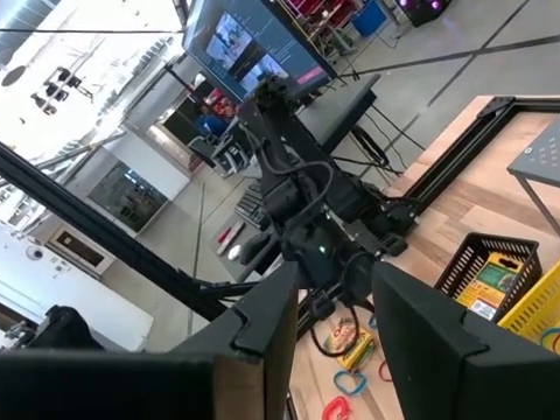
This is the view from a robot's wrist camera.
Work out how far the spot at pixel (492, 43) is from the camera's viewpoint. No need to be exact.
~296 cm

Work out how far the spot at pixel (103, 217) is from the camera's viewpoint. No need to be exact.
~70 cm

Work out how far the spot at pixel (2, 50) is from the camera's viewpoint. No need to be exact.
~328 cm

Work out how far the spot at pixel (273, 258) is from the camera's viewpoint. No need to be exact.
~114 cm

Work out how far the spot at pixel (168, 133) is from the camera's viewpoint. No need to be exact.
~483 cm

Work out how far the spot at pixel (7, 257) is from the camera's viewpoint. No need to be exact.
~372 cm

